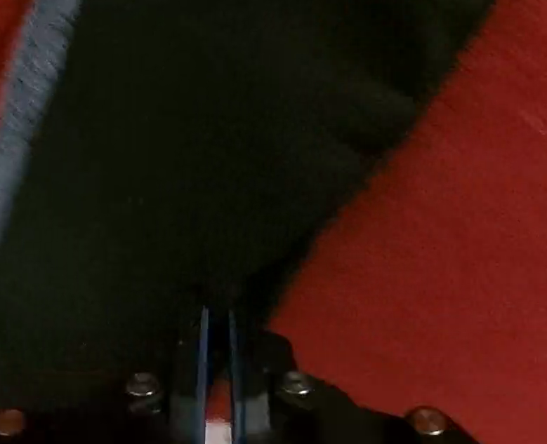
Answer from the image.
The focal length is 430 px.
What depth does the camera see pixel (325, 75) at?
Roughly 11.7 centimetres.
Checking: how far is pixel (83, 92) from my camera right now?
That's 15.8 centimetres.
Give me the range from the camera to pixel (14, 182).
I'd say 19.5 centimetres.
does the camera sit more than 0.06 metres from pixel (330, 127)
Yes.
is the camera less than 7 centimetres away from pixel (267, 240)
No.
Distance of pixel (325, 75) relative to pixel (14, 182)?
My estimate is 17.0 centimetres.
